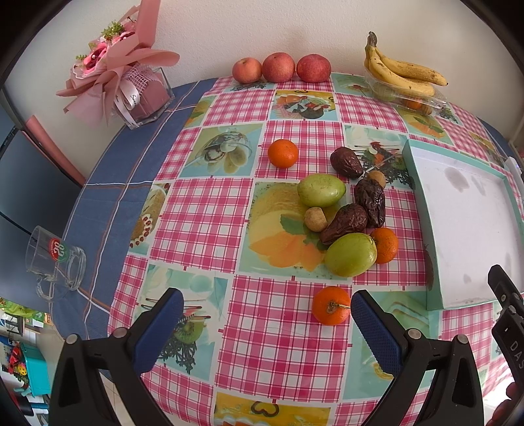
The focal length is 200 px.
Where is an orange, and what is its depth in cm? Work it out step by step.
Position in the image: (282, 153)
Endpoints: (267, 153), (298, 153)
Apparent span = 298 - 267 = 31 px
Real span ≈ 3.8 cm
Distance from the camera = focal length * real span / apparent span = 200 * 3.8 / 31 = 24.5 cm
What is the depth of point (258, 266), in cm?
20.4
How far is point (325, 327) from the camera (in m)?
0.168
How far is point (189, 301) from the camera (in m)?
0.197
